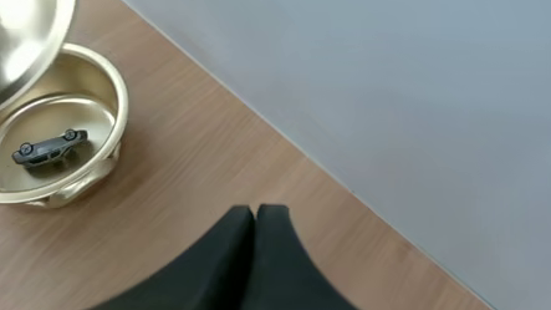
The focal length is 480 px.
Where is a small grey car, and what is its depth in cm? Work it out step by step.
Location: (51, 146)
Edges: (14, 160), (87, 138)
Size in pixels = sqrt((87 - 14)**2 + (160 - 138)**2) = 76 px
Real size ~ 6.8 cm
Distance from the camera = focal length * real size / size in pixels = 480 * 6.8 / 76 = 42.9 cm
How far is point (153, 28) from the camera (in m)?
0.582
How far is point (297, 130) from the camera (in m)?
0.488
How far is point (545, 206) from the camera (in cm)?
30.1
